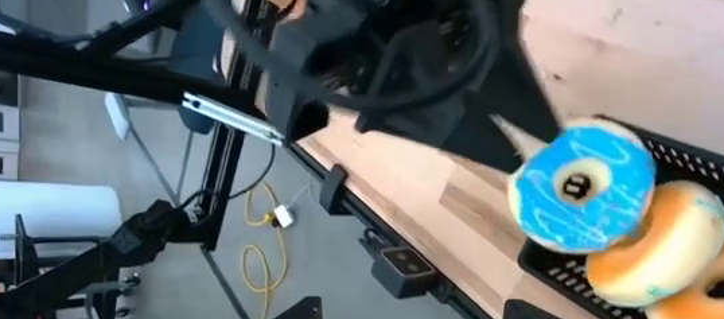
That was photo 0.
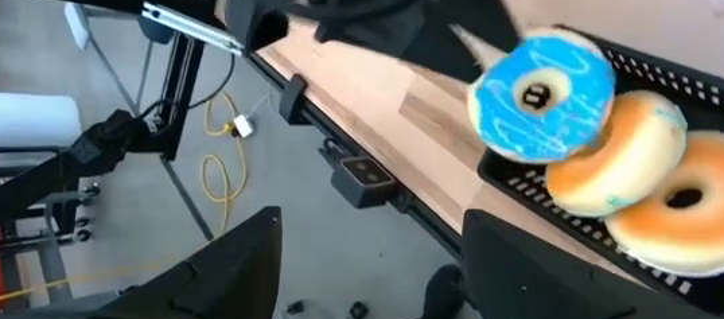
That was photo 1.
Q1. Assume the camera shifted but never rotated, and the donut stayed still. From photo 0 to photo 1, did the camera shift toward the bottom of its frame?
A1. yes

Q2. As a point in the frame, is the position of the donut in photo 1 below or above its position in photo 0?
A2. above

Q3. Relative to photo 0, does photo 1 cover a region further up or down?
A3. down

